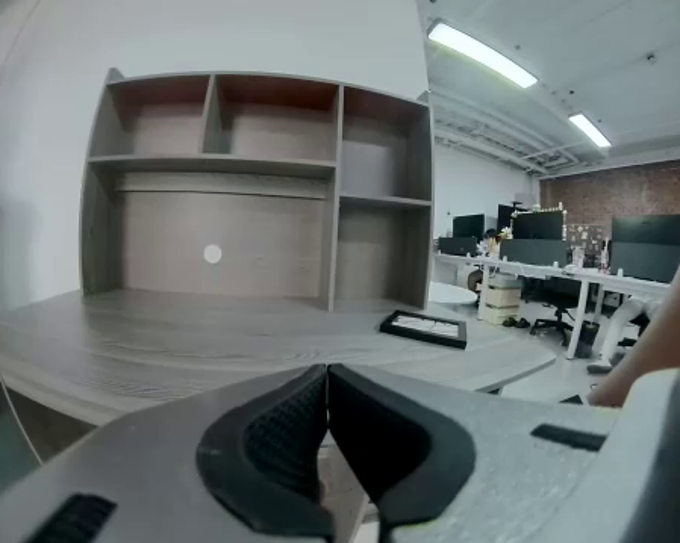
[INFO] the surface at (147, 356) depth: 24.1 cm
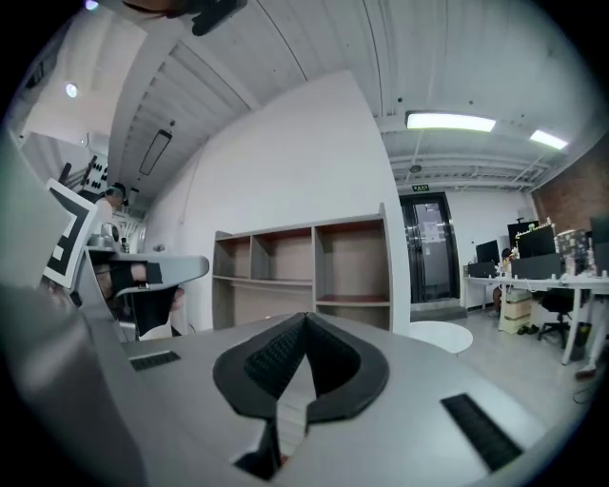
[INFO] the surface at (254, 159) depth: 96.2 cm
